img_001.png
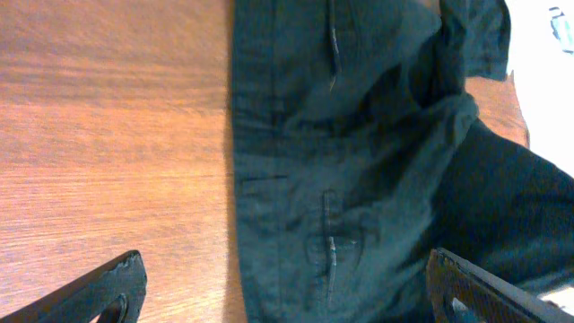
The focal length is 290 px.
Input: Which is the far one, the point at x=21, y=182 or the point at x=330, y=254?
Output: point at x=330, y=254
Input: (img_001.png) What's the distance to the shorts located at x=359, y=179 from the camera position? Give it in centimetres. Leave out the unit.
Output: 33.6
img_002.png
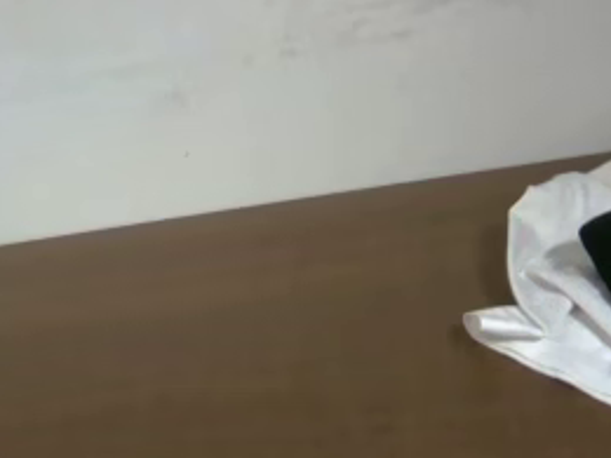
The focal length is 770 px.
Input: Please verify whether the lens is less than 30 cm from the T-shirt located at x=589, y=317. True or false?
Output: False.
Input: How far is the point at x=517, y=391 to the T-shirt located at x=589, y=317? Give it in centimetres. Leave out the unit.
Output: 6.3
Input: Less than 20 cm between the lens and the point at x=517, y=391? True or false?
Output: False.
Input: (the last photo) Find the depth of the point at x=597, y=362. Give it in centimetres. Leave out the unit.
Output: 39.9
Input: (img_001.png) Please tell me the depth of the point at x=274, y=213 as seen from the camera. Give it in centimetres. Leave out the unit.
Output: 28.2
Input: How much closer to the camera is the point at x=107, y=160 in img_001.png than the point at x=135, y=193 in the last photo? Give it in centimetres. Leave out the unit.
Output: 40.2
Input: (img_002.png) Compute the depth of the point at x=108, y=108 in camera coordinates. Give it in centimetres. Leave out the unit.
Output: 59.2
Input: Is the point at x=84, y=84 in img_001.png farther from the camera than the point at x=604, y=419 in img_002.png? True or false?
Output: False.
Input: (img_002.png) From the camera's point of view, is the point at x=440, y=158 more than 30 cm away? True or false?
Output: True.
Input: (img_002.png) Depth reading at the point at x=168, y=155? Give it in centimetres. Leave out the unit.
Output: 61.2
